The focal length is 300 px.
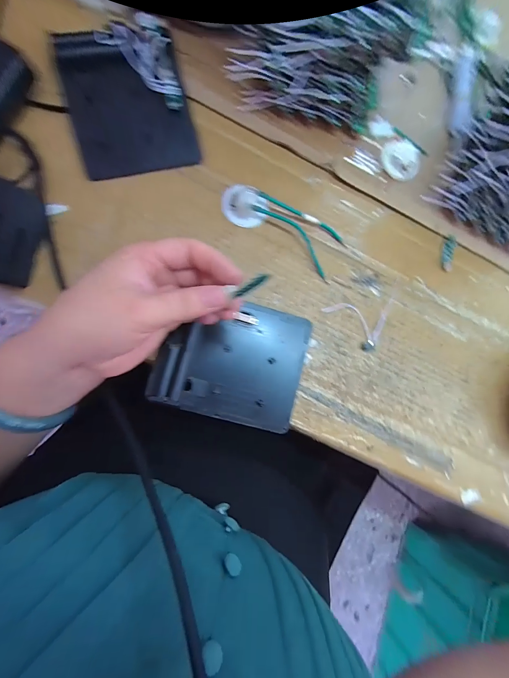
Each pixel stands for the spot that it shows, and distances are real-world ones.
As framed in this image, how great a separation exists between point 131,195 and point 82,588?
0.289 metres

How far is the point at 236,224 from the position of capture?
0.974ft

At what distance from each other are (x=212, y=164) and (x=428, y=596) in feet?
4.166

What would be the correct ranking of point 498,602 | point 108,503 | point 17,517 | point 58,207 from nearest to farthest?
point 17,517
point 108,503
point 58,207
point 498,602

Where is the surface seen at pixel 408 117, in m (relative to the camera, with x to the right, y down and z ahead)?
(0.170, -0.244, 0.333)

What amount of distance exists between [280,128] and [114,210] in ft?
0.616

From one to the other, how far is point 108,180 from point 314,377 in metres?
0.268

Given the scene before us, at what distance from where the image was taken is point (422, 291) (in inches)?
12.81

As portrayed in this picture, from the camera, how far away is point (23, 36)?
0.265 metres

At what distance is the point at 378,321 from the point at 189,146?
10.07 inches

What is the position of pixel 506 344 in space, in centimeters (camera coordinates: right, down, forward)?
(27.7, 0.7, 33.2)

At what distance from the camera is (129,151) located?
285 millimetres

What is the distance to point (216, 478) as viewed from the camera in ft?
1.040

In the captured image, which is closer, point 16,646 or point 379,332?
point 16,646

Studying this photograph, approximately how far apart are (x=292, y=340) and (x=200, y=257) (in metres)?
0.131

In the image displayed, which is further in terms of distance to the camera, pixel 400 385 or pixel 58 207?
pixel 400 385

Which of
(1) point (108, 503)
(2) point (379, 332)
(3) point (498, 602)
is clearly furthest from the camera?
(3) point (498, 602)

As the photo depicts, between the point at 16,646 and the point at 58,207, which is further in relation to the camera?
the point at 58,207

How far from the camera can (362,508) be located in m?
1.085

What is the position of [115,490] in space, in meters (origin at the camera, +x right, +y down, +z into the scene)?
(-0.088, 0.096, 0.192)

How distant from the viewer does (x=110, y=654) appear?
13.9cm

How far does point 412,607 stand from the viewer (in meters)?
0.947

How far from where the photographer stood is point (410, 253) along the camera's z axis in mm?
326
